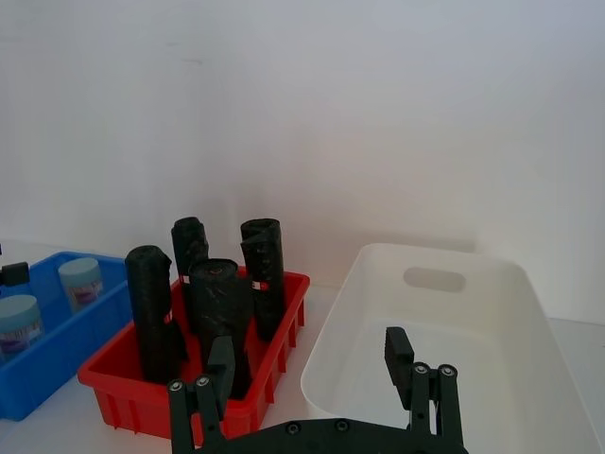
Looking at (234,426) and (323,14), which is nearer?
(234,426)

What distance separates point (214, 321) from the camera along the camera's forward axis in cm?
33.6

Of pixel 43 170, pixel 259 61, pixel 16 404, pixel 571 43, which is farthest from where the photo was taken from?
pixel 43 170

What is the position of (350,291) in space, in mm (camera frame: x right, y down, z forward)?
(57, 74, 431)

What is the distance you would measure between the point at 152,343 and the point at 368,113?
15.20 inches

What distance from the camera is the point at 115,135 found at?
626mm

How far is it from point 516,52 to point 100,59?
58.6 cm

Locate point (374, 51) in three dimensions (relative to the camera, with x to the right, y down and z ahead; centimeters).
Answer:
(9.3, -22.2, 46.8)

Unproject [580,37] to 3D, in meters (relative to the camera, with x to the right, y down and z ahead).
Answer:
(0.305, -0.207, 0.403)

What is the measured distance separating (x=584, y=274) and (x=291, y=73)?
483 millimetres

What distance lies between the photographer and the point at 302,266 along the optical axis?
0.628 metres

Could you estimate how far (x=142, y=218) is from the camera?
26.85 inches

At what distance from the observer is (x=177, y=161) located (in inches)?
24.15

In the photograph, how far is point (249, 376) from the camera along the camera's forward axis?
0.390 m

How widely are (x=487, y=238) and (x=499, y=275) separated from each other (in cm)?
7.9

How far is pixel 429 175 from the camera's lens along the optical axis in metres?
0.509

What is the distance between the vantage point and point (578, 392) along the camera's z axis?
0.269m

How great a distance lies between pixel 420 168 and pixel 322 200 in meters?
0.148

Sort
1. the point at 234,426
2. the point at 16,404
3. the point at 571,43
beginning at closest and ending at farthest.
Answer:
the point at 234,426 < the point at 16,404 < the point at 571,43

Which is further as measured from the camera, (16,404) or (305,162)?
(305,162)

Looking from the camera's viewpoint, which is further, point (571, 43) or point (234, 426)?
point (571, 43)

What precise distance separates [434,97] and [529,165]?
0.484 ft

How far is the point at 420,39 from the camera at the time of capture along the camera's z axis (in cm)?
44.7
